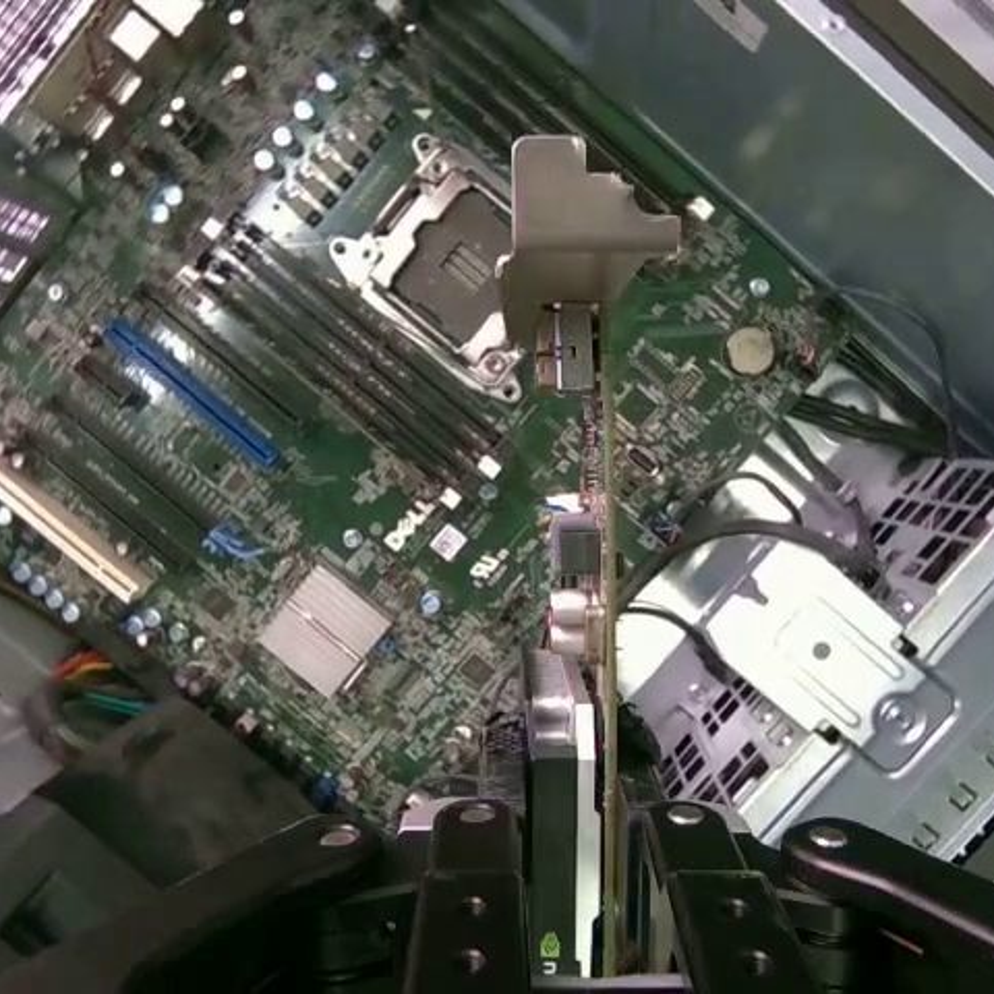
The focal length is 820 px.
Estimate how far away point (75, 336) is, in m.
0.35
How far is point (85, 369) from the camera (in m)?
0.35
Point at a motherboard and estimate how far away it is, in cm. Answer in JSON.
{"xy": [253, 435], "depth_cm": 34.4}
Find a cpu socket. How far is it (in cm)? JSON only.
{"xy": [425, 264], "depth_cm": 34.3}
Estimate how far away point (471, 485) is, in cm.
35.0
